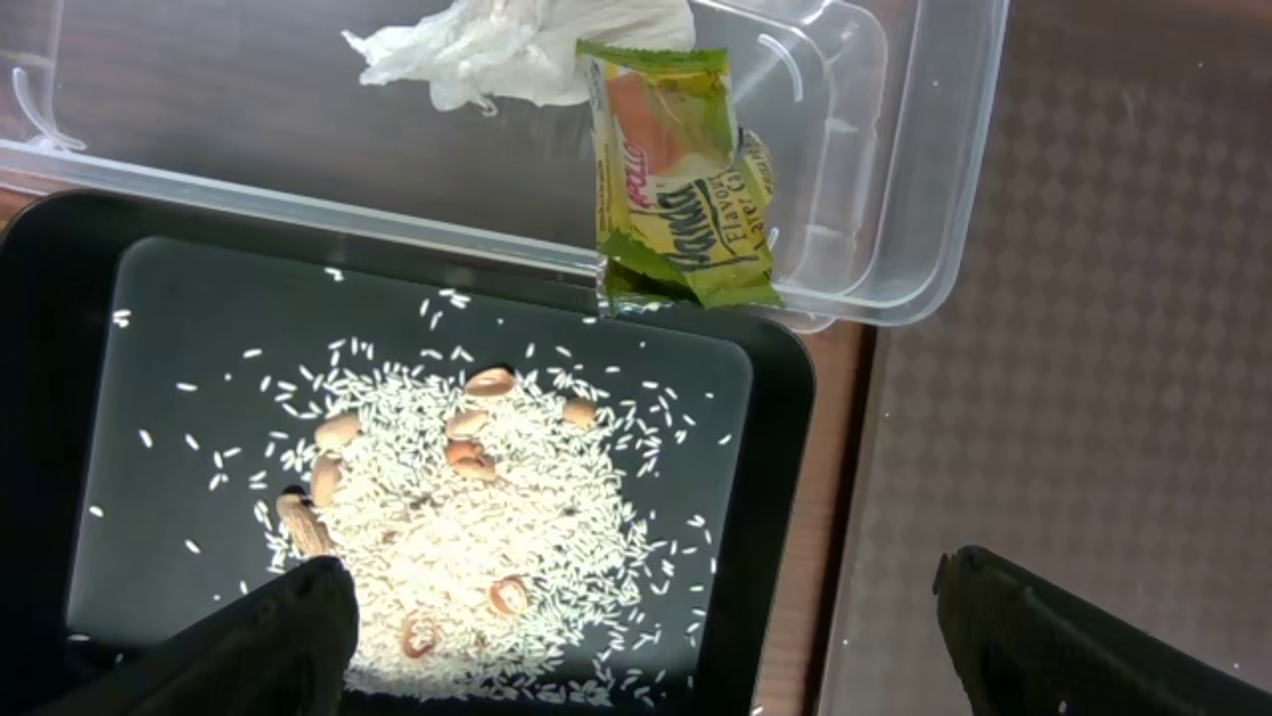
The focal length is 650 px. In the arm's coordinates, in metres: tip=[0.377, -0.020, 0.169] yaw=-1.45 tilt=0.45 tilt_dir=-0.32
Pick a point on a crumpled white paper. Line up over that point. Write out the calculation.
Crumpled white paper: at (477, 48)
Spot straight below the gripper: (553, 420)
Error right in the image ≈ -0.028 m
Error up in the image ≈ 0.129 m
Image right, in the arm's axes = (cos(yaw), sin(yaw)) = (cos(-1.45), sin(-1.45)) = (0.121, -0.993)
Image up, in the arm's axes = (-sin(yaw), cos(yaw)) = (0.993, 0.121)
Move = error right × image right + error up × image up = -0.028 × (0.121, -0.993) + 0.129 × (0.993, 0.121) = (0.125, 0.043) m
Target = tip + move = (0.377, -0.020) + (0.125, 0.043) = (0.502, 0.023) m
Distance to move = √(0.125² + 0.043²) = 0.132 m
Lined up already (within 0.02 m)? 0.132 ≥ 0.02, so no
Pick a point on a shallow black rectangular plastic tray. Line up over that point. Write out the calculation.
Shallow black rectangular plastic tray: at (774, 520)
Spot straight below the gripper: (553, 420)
Error right in the image ≈ 0.087 m
Error up in the image ≈ -0.039 m
Image right, in the arm's axes = (cos(yaw), sin(yaw)) = (cos(-1.45), sin(-1.45)) = (0.121, -0.993)
Image up, in the arm's axes = (-sin(yaw), cos(yaw)) = (0.993, 0.121)
Move = error right × image right + error up × image up = 0.087 × (0.121, -0.993) + (-0.039) × (0.993, 0.121) = (-0.028, -0.091) m
Target = tip + move = (0.377, -0.020) + (-0.028, -0.091) = (0.349, -0.111) m
Distance to move = √((-0.028)² + (-0.091)²) = 0.095 m
Lined up already (within 0.02 m)? 0.095 ≥ 0.02, so no
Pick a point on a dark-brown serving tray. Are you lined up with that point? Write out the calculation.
Dark-brown serving tray: at (1113, 299)
Spot straight below the gripper: (553, 420)
Error right in the image ≈ 0.271 m
Error up in the image ≈ 0.055 m
Image right, in the arm's axes = (cos(yaw), sin(yaw)) = (cos(-1.45), sin(-1.45)) = (0.121, -0.993)
Image up, in the arm's axes = (-sin(yaw), cos(yaw)) = (0.993, 0.121)
Move = error right × image right + error up × image up = 0.271 × (0.121, -0.993) + 0.055 × (0.993, 0.121) = (0.087, -0.262) m
Target = tip + move = (0.377, -0.020) + (0.087, -0.262) = (0.464, -0.282) m
Distance to move = √(0.087² + (-0.262)²) = 0.276 m
Lined up (within 0.02 m)? 0.276 ≥ 0.02, so no
